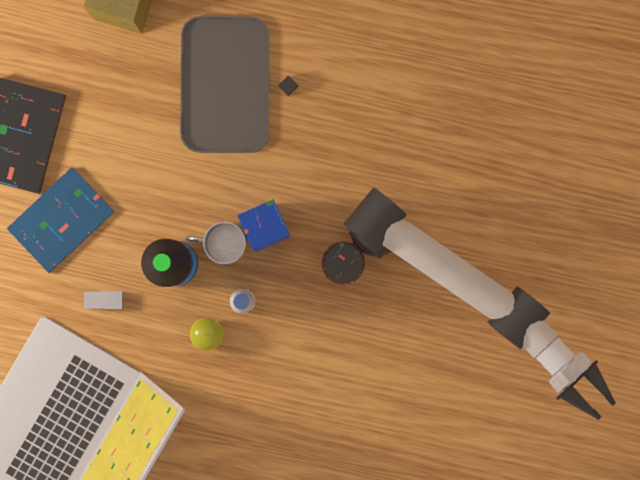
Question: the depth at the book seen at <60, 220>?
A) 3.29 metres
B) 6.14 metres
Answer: A

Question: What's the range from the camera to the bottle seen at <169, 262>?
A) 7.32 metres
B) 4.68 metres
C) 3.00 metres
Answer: C

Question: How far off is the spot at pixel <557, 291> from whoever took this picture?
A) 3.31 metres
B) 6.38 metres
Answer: A

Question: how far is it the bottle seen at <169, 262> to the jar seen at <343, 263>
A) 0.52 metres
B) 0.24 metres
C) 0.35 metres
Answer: C

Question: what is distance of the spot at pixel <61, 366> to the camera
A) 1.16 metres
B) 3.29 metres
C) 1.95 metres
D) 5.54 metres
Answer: B

